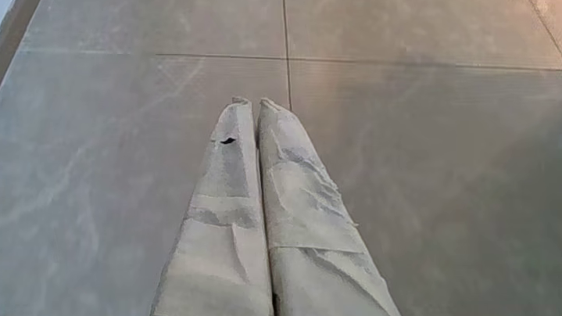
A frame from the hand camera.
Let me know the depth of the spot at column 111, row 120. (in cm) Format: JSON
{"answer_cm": 96.3}
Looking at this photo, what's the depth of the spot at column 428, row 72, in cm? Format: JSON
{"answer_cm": 115.2}
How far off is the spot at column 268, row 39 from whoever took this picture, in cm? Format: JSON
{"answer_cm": 117.0}
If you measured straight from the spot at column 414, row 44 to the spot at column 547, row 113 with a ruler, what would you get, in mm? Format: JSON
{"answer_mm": 304}
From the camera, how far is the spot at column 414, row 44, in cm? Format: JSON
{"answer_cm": 121.1}
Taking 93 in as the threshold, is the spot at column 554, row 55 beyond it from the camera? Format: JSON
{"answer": false}
